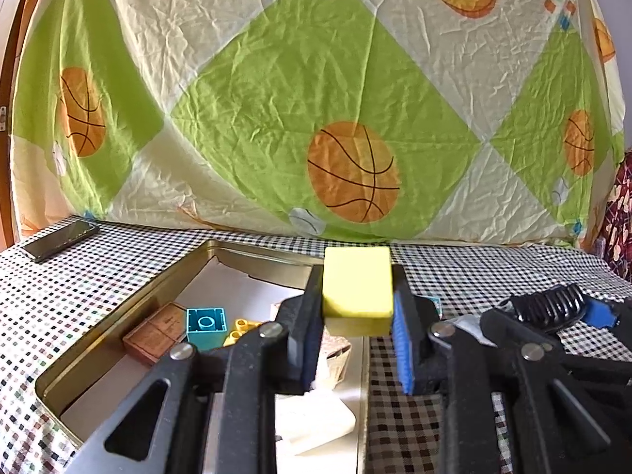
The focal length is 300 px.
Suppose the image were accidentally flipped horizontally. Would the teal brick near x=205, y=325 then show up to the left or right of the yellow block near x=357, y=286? Right
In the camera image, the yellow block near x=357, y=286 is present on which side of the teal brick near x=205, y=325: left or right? Right
